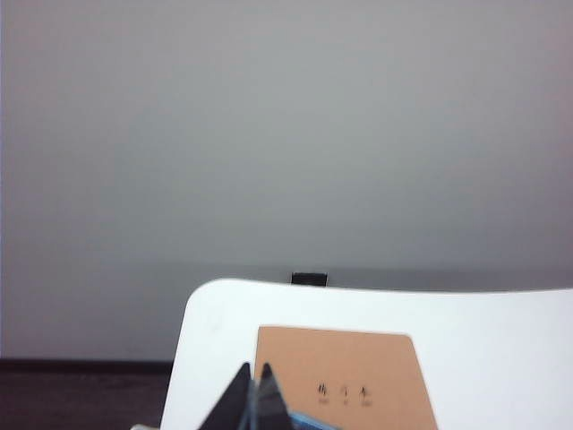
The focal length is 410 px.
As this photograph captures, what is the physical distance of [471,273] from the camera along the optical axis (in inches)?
40.26

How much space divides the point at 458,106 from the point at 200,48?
1.595 feet

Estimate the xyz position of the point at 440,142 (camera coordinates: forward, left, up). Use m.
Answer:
(0.817, -0.293, 0.147)

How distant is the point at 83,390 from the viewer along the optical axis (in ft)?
3.747

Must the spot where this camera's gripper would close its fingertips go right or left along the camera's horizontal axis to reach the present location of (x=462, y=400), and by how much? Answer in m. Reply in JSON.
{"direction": "right", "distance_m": 0.183}

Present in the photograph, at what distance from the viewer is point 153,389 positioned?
3.811 feet

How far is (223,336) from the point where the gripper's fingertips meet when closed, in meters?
0.396

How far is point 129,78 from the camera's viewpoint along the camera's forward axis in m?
0.718

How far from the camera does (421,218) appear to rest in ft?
3.013

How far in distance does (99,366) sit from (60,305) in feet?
0.824

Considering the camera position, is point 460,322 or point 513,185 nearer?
point 460,322

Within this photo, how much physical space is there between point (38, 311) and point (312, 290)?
849mm

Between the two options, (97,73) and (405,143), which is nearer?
(97,73)

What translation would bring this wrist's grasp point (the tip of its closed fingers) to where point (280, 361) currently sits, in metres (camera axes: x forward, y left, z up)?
(0.349, 0.005, -0.120)

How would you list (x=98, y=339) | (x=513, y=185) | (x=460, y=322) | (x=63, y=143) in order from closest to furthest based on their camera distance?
1. (x=460, y=322)
2. (x=63, y=143)
3. (x=513, y=185)
4. (x=98, y=339)

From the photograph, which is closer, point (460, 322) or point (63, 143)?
point (460, 322)

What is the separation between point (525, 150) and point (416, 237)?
0.944 ft

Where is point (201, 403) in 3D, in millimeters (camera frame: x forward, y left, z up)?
(399, 90, -183)

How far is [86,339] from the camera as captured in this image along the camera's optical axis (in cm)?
110.9

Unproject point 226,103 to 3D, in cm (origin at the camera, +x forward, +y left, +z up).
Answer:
(75.3, 12.6, 20.8)

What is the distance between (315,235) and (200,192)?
0.908 feet

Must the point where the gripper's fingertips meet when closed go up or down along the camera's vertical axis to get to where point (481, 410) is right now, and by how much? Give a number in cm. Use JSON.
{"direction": "down", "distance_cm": 15.9}

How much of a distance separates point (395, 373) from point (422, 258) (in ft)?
1.922

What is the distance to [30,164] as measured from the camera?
2.635 ft

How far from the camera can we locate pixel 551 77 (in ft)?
2.478

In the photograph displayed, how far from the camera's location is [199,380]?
420 millimetres

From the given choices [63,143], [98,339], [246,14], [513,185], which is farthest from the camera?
[98,339]
